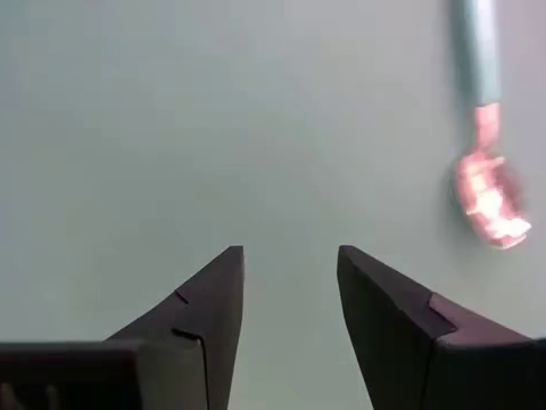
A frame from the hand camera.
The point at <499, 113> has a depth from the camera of 24.0 centimeters.
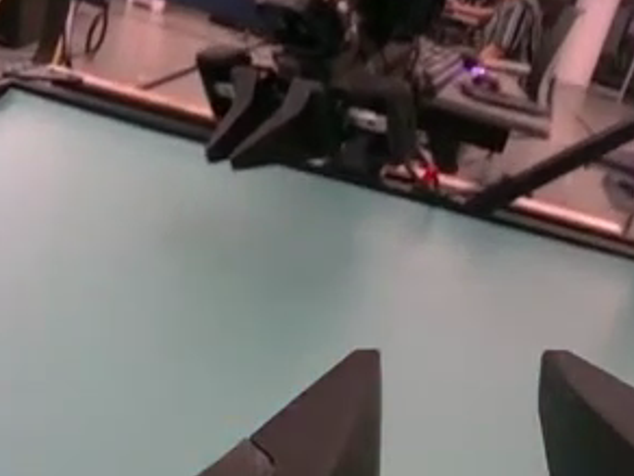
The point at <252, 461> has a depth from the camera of 7.0 centimeters.
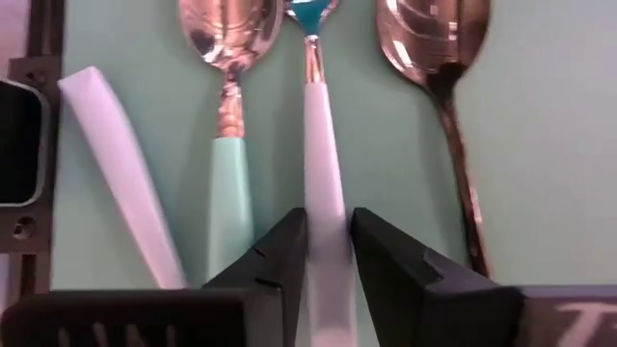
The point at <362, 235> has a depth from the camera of 9.4 centimeters.
